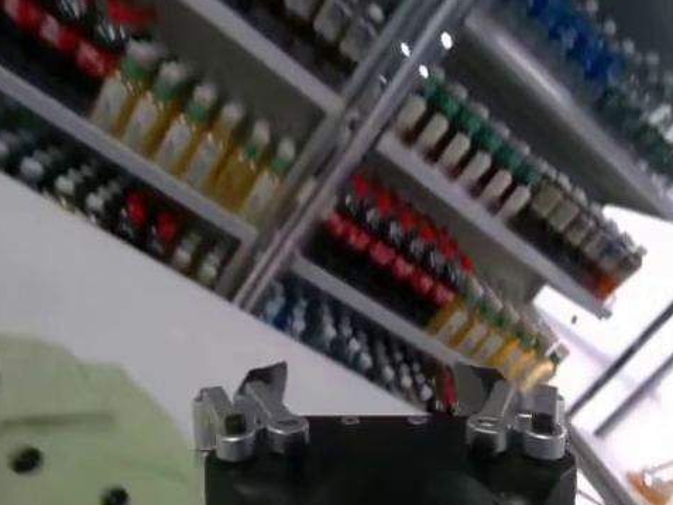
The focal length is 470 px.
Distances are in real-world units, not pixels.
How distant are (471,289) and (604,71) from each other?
25.73 inches

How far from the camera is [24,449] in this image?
0.277 meters

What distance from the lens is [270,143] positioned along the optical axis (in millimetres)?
1117

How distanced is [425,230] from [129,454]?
1009mm

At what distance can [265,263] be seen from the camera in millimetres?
1038

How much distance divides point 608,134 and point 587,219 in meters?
0.232

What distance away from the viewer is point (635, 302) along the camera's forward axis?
1879 mm

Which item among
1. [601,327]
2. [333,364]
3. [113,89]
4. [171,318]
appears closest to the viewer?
[171,318]

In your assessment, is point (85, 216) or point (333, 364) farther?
point (85, 216)

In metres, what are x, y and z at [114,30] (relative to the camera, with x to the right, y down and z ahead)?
(-0.452, -0.453, 0.962)

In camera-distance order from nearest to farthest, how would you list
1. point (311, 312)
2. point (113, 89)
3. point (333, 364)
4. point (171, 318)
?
point (171, 318) → point (333, 364) → point (113, 89) → point (311, 312)

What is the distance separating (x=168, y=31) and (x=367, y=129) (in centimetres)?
67.2

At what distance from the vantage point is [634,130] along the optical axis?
124.3cm

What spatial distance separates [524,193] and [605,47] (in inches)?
16.12

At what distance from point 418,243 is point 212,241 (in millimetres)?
559

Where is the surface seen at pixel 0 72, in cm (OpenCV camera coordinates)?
(-65.8, -35.2, 92.5)

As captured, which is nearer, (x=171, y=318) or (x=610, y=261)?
(x=171, y=318)

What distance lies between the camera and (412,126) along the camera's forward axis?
44.33 inches

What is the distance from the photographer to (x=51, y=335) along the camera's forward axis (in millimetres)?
363

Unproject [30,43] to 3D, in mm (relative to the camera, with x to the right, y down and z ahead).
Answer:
(-612, -418, 943)

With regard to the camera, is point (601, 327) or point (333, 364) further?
point (601, 327)

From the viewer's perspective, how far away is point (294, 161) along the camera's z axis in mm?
1098

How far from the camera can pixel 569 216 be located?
1.256m
